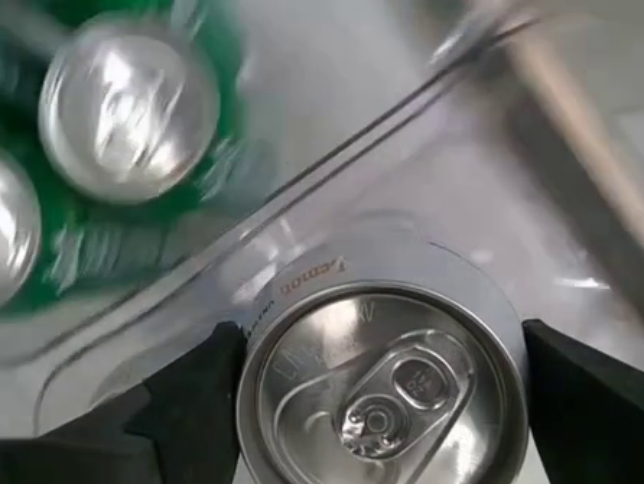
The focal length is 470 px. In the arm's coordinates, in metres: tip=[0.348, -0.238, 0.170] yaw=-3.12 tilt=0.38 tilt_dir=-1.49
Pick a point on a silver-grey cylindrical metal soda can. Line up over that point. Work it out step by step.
Silver-grey cylindrical metal soda can: pixel (379, 395)
Going straight down, the gripper lands at: (383, 341)
Offset right in the image: about -0.002 m
Offset up in the image: about -0.010 m
Image right, in the arm's axes = (cos(yaw), sin(yaw)) = (cos(-3.12), sin(-3.12)) = (-1.000, -0.022)
Image up, in the arm's axes = (-sin(yaw), cos(yaw)) = (0.022, -1.000)
Move = offset right * image right + offset up * image up = -0.002 * (-1.000, -0.022) + (-0.010) * (0.022, -1.000) = (0.002, 0.010) m
New position = tip + move = (0.348, -0.238) + (0.002, 0.010) = (0.350, -0.228) m
Distance to move = sqrt(0.002^2 + 0.010^2) = 0.010 m
Lined up already (within 0.02 m)? 0.010 < 0.02, so yes
